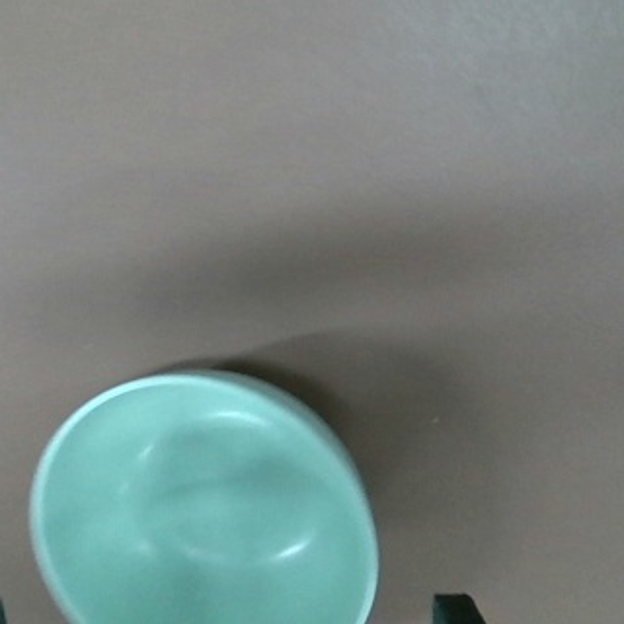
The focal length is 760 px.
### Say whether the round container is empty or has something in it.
It looks empty.

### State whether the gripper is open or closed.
It is open.

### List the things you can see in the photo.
A mint-green bowl on a plain grey-brown surface, with dark gripper tips at the bottom edge.

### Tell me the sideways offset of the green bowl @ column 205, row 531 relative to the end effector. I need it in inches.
Maybe 0.6 inches left.

